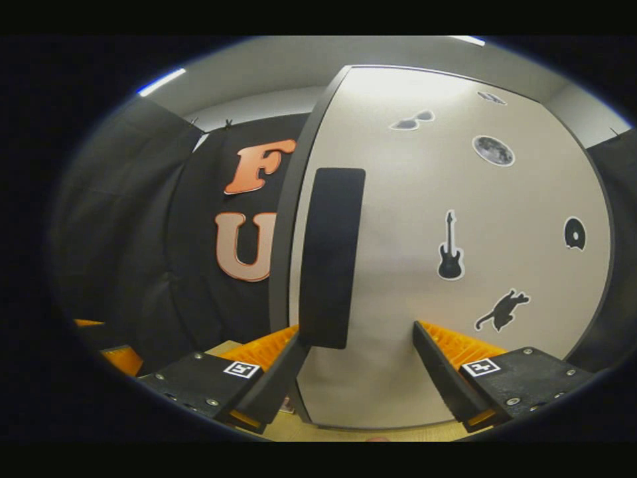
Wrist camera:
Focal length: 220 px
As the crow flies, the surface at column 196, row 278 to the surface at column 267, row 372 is 72.1 cm.
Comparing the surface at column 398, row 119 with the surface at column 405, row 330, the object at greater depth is the surface at column 398, row 119.
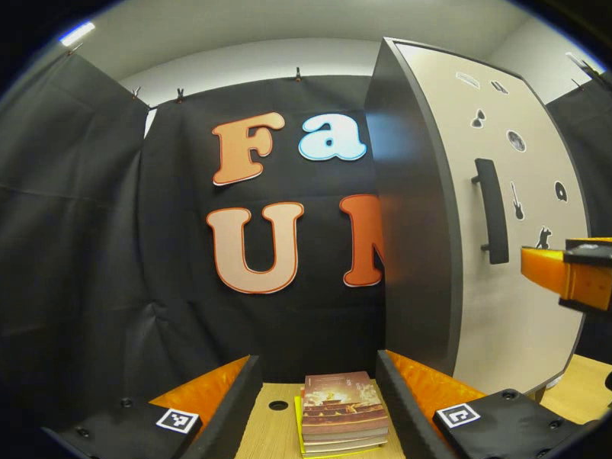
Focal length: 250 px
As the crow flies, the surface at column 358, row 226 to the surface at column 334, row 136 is 38.3 cm.
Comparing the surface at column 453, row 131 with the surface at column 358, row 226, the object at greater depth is the surface at column 358, row 226.
